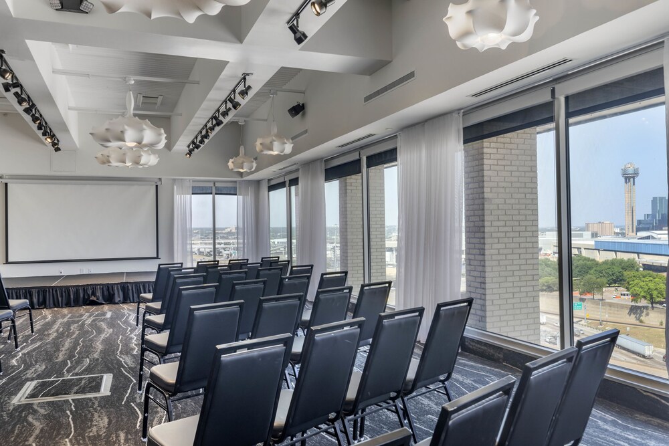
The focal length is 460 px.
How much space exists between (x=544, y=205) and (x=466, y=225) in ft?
3.20

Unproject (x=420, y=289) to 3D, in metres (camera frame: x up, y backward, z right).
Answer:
(-0.77, -5.35, 1.00)

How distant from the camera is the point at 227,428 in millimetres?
2000

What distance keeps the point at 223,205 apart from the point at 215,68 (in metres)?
7.04

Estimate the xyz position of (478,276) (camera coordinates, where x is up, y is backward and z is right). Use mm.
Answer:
(-598, -5121, 1603)

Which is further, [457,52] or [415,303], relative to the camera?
[415,303]

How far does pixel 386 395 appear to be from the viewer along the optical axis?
8.75 ft

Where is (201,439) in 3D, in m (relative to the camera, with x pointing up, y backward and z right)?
(-0.91, -1.93, -0.56)

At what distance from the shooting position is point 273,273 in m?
5.36

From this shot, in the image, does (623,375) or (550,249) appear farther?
(550,249)

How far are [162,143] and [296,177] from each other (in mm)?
4680

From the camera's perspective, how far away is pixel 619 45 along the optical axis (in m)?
3.19

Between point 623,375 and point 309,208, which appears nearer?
point 623,375

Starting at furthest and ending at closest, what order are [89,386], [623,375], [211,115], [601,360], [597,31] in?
[211,115] > [89,386] > [623,375] > [597,31] > [601,360]

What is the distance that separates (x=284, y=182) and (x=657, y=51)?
8.19 metres

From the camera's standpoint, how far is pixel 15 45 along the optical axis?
405 cm

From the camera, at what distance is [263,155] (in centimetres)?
965

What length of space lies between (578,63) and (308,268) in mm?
4383

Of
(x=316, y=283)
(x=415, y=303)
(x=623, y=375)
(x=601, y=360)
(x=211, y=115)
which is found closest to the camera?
(x=601, y=360)

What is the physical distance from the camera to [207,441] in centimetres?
195

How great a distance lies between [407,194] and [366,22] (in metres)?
2.02

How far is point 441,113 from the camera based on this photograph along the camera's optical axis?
5.02 m

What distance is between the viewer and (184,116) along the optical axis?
787cm
